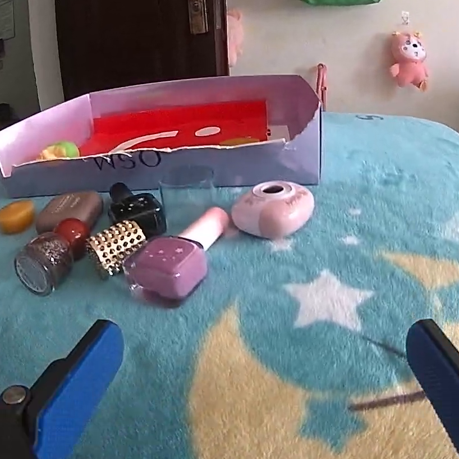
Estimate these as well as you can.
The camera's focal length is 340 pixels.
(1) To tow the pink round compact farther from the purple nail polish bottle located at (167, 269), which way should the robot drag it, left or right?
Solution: right
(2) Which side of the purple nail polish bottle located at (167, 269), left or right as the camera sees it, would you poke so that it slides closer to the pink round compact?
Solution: left
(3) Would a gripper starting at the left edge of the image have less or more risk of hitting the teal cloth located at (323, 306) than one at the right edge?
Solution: less
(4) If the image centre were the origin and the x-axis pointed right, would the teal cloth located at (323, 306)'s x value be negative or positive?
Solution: positive
